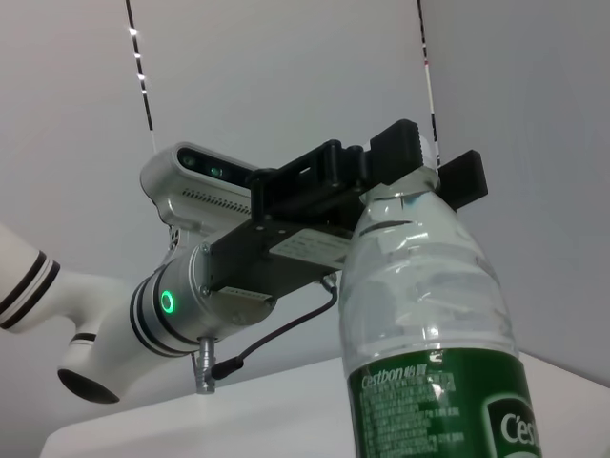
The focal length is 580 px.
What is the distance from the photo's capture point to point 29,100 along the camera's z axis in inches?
27.91

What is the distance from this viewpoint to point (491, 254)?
783 millimetres

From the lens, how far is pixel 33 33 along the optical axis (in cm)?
70.4

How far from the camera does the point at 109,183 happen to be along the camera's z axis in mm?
744

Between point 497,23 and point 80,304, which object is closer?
point 80,304

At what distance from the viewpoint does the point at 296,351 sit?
836 millimetres

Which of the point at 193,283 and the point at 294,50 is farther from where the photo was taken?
the point at 294,50

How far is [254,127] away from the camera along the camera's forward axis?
791 millimetres

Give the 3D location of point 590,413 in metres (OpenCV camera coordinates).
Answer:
(0.266, 0.175, 0.556)

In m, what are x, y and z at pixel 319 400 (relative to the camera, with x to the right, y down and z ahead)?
(0.010, 0.200, 0.681)

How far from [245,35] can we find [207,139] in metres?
0.15

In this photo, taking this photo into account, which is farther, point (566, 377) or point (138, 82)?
point (138, 82)

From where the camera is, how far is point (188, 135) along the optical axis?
0.77 m

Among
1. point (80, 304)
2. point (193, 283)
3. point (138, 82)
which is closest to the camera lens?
point (193, 283)

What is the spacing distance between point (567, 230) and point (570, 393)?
173 millimetres

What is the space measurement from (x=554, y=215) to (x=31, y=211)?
623mm

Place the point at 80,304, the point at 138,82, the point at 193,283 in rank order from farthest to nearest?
the point at 138,82
the point at 80,304
the point at 193,283

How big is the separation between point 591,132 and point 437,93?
0.962 feet

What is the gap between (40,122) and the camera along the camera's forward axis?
0.71m

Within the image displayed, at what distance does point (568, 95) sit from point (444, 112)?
0.24 metres

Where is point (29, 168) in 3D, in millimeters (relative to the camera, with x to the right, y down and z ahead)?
(-347, -76, 716)

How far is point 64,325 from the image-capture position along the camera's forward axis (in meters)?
0.75

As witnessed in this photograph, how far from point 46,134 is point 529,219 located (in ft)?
1.96
